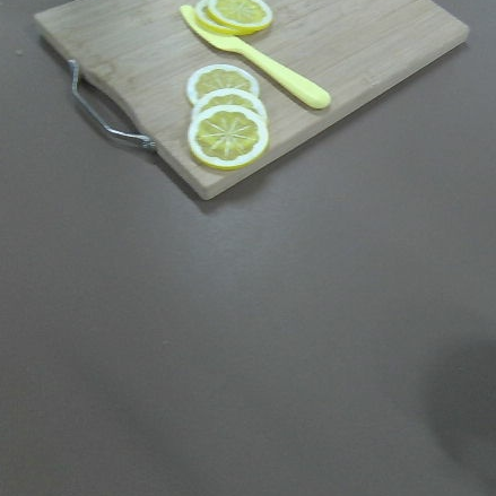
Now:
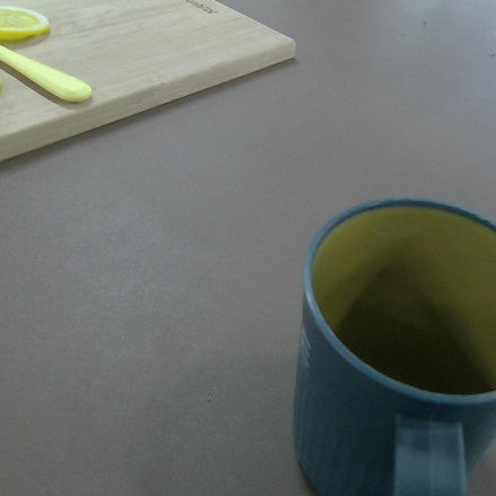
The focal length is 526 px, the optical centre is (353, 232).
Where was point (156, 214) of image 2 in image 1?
[393, 215]
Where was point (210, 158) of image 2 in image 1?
[420, 161]
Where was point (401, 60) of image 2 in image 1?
out of view
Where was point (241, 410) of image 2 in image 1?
[481, 375]
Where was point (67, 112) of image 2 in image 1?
[315, 119]
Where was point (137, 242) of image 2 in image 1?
[387, 240]
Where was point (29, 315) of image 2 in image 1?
[336, 298]
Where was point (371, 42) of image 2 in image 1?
out of view
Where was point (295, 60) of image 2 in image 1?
[466, 45]
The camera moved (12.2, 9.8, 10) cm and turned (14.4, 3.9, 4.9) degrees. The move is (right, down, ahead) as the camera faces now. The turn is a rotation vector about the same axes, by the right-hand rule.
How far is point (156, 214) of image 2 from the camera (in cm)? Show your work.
Match in image 1: (393, 215)
Lens distortion: small
With the camera's turn undone = (393, 215) rotated by (-14.4, -3.9, -4.9) degrees = (362, 347)
Shift in x = 362 − 156 = 206 px
Pixels from centre = 362 − 353 = 9 px
Depth = (focal length × move right − pixels from centre × move ahead) ÷ shift = (526 × 12.2 − 9 × 10) ÷ 206 = (6417.2 − 90) ÷ 206 = 6327.2 ÷ 206 = 30.7 cm
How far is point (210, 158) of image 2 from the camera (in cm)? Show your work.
Match in image 1: (420, 161)
Lens distortion: small
With the camera's turn undone = (420, 161) rotated by (-14.4, -3.9, -4.9) degrees = (383, 290)
Shift in x = 383 − 210 = 173 px
Pixels from centre = 383 − 353 = 30 px
Depth = (focal length × move right − pixels from centre × move ahead) ÷ shift = (526 × 12.2 − 30 × 10) ÷ 173 = (6417.2 − 300) ÷ 173 = 6117.2 ÷ 173 = 35.4 cm
